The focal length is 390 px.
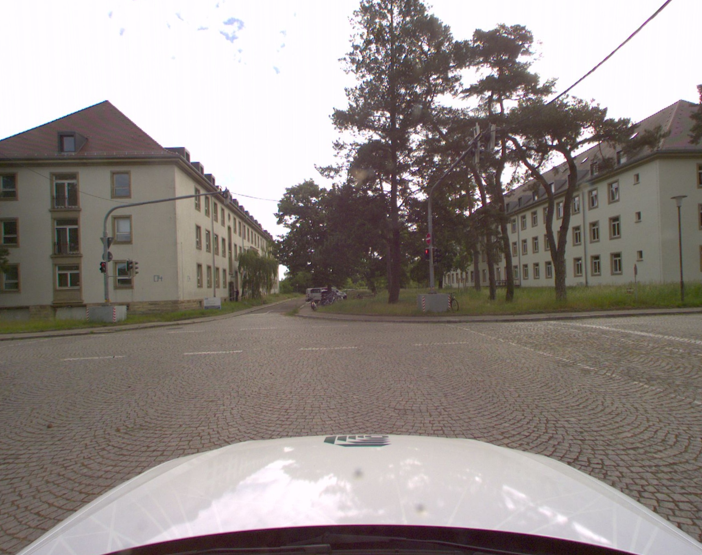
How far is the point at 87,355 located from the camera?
1048 centimetres

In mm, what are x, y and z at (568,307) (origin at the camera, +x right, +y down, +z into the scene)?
(10653, 1470, 19317)

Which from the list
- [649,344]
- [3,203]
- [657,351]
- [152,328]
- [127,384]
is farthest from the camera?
[3,203]

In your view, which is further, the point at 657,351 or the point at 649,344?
the point at 649,344

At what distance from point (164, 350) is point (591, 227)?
146ft

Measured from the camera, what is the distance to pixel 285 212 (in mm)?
39009

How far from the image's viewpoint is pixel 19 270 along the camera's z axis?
2998cm

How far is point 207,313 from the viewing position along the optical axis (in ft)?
91.6

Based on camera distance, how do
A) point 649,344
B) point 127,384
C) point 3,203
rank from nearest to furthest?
point 127,384 < point 649,344 < point 3,203

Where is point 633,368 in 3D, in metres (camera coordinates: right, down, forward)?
(5.04, 1.60, 7.01)

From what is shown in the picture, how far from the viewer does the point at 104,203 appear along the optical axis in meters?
30.5

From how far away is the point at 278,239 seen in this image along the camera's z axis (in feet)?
130

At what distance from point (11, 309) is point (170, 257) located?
12.7 metres

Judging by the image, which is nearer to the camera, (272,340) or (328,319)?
(272,340)

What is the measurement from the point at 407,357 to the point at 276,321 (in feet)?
40.9

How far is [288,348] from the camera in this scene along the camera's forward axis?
34.1ft

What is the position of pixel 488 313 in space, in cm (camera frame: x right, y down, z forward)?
(659, 174, 1891)

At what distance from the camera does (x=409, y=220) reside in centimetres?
2626

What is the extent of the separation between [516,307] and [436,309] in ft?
13.2

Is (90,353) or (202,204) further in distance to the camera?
(202,204)

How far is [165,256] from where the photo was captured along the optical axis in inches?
1209

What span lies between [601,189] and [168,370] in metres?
45.4

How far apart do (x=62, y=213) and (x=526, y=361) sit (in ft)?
114
